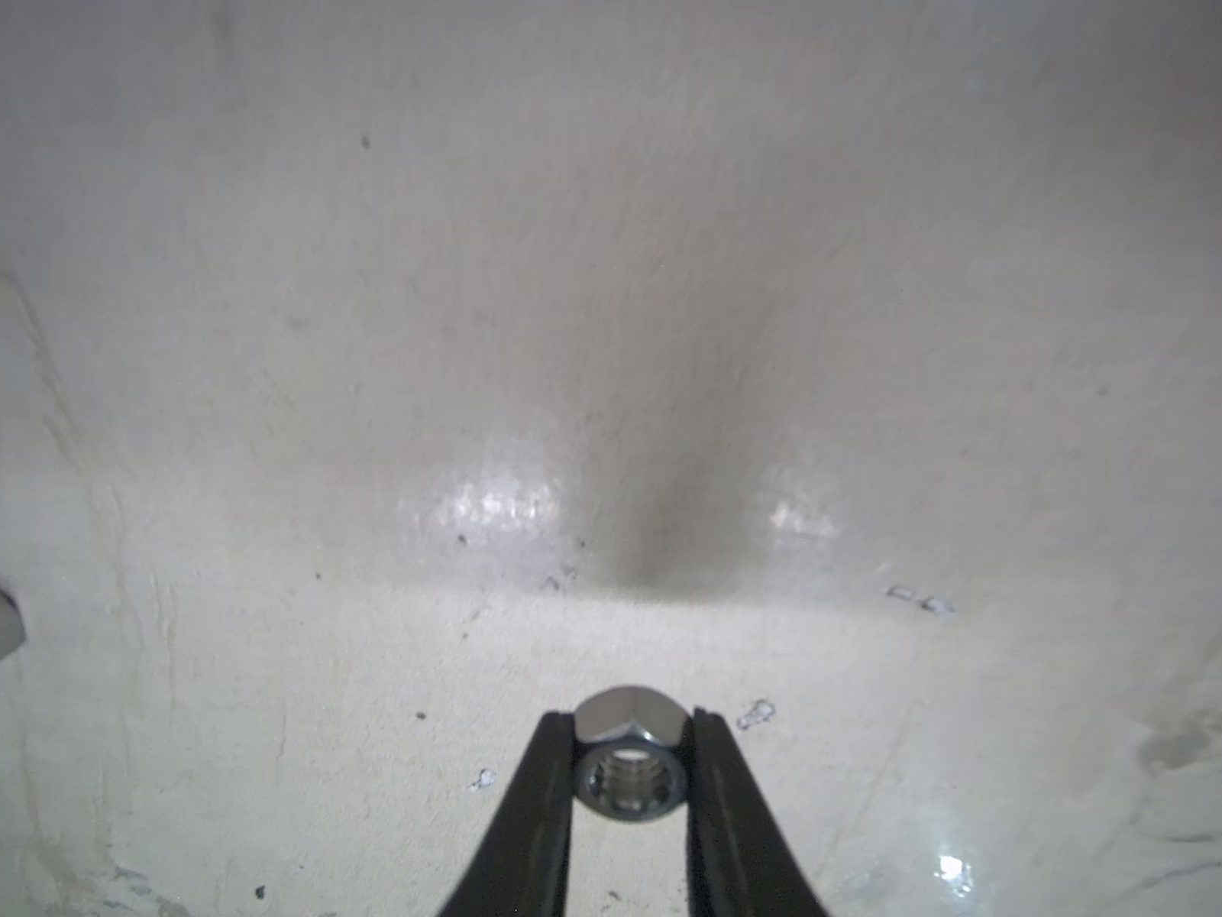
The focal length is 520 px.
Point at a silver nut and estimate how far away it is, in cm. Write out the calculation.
Position in the image: (633, 720)
Opposite edges: (580, 753), (678, 753)
Size in the image = 678 - 580 = 98 px
True size ≈ 1.6 cm
Distance = focal length * true size / size in the image = 520 * 1.6 / 98 = 8.5 cm
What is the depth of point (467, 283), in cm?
10.7
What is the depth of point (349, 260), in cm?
10.7
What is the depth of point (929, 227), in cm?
9.8
